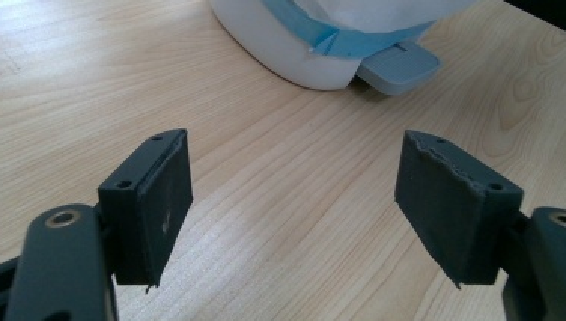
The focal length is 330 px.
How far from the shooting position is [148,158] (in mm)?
84

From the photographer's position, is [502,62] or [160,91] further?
[502,62]

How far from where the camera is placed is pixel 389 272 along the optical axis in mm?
179

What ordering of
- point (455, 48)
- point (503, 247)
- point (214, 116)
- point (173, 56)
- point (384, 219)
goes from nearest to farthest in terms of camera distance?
point (503, 247) < point (384, 219) < point (214, 116) < point (173, 56) < point (455, 48)

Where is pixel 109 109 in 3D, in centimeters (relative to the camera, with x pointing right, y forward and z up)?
(-11.2, 20.5, 3.3)

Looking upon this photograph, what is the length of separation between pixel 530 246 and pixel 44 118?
23.4cm

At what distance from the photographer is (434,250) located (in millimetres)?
91

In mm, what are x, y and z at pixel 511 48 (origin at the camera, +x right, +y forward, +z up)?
(258, 373, 126)

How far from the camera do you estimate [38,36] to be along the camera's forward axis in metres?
0.232

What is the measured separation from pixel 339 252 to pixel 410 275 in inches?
1.60

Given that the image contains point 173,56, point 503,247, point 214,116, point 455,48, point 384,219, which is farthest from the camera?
point 455,48

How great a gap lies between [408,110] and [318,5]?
0.408 ft

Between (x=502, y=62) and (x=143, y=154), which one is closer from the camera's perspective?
(x=143, y=154)

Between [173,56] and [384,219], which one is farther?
[173,56]

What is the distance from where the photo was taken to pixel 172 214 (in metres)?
0.091

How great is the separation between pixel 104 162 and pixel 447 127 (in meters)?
0.248

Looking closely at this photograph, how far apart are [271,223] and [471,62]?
28.5 cm

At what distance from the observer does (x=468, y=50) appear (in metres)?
0.350

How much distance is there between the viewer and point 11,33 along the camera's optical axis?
228 millimetres

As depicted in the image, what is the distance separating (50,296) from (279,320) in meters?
0.121

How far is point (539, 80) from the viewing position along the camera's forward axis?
341 mm

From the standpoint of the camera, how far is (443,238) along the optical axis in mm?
87

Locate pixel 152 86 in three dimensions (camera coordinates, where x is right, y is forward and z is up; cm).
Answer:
(-9.1, 22.5, 5.2)
